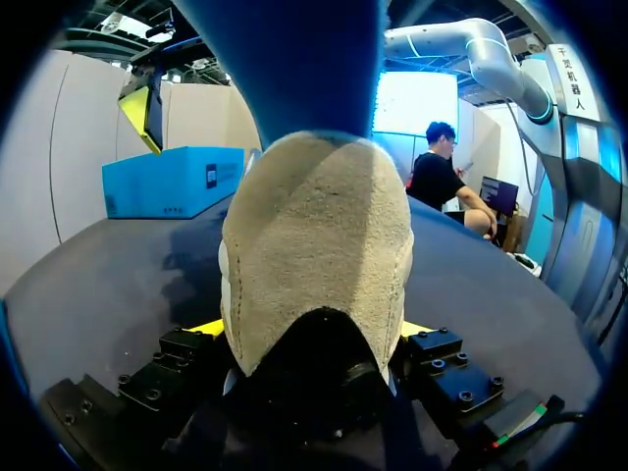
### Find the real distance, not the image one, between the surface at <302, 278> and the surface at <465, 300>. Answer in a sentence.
From the surface at <302, 278> to the surface at <465, 300> it is 0.208 meters.

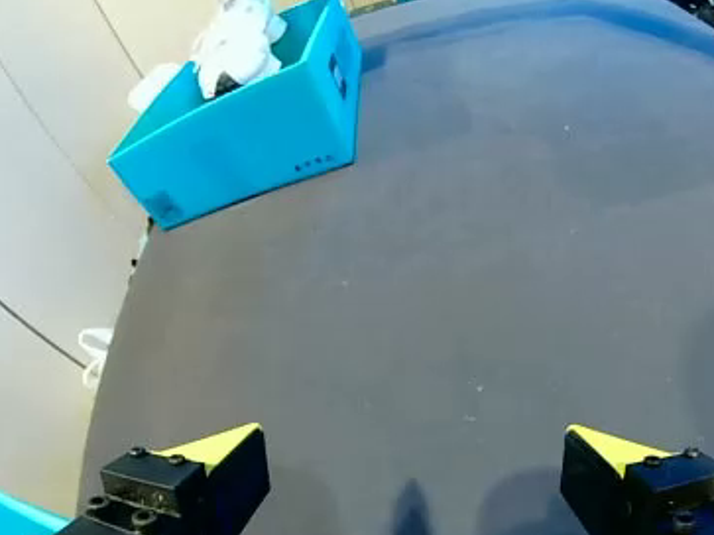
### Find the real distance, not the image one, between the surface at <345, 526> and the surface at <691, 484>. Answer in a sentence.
From the surface at <345, 526> to the surface at <691, 484> it is 0.239 meters.

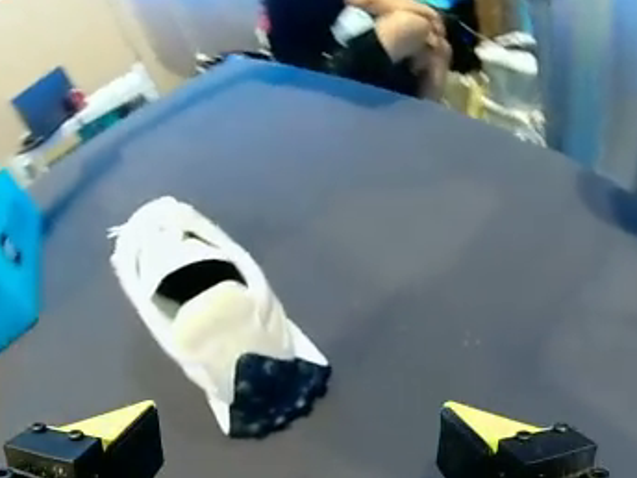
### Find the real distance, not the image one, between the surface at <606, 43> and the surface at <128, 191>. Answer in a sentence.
From the surface at <606, 43> to the surface at <128, 191> it is 0.851 meters.

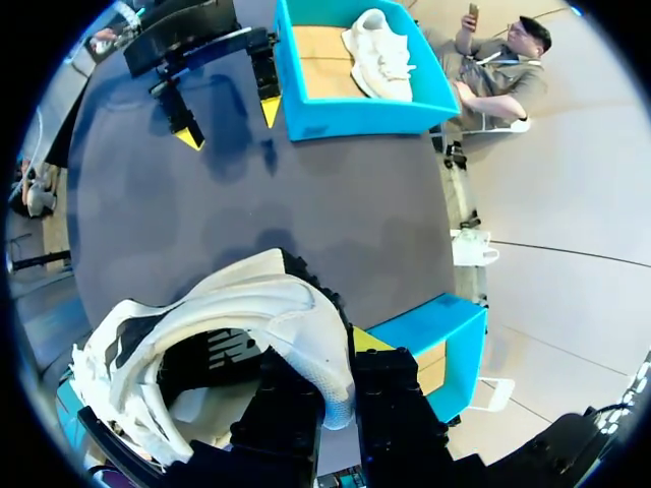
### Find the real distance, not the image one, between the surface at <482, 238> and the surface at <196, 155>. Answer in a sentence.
From the surface at <482, 238> to the surface at <196, 155> it is 1.626 meters.

